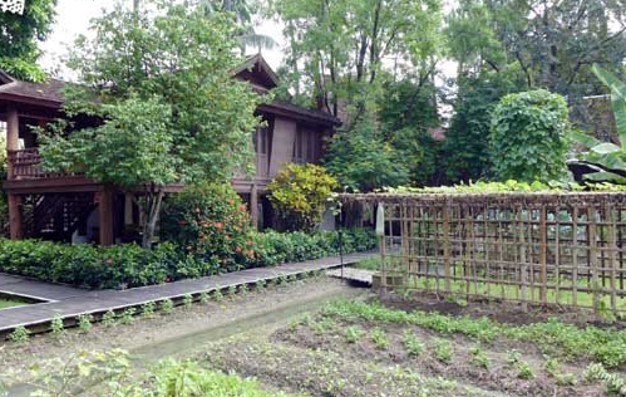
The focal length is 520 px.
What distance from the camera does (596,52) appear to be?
1923 cm

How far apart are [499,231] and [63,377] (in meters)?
7.27

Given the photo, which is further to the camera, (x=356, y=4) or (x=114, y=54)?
(x=356, y=4)

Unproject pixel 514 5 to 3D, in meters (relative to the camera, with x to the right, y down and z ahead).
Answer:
(7.63, -7.27, 19.94)

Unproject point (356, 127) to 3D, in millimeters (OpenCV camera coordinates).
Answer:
(1642, -2660, 19591)

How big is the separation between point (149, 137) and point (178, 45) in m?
2.51

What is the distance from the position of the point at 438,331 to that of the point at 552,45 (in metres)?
15.7

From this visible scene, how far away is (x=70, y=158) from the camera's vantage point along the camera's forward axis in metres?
10.4

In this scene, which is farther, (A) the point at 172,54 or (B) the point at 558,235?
(A) the point at 172,54

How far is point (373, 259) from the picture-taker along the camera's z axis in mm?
16073

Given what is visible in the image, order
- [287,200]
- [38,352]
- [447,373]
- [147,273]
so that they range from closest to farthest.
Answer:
[447,373] → [38,352] → [147,273] → [287,200]

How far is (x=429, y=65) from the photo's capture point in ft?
68.0

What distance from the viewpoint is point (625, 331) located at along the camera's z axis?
281 inches

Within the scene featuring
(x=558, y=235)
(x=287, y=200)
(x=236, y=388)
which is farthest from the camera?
(x=287, y=200)

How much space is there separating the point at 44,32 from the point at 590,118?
754 inches

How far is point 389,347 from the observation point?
6.63 metres

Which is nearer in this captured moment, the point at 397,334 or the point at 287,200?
the point at 397,334

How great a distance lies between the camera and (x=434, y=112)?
2081 centimetres

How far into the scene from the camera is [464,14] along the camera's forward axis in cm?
2005

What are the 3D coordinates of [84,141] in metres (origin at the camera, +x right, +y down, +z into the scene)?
(-4.61, -1.15, 10.38)

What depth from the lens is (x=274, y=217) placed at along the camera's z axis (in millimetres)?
18976

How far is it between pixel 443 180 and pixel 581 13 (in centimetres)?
778

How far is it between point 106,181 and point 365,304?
6022 mm
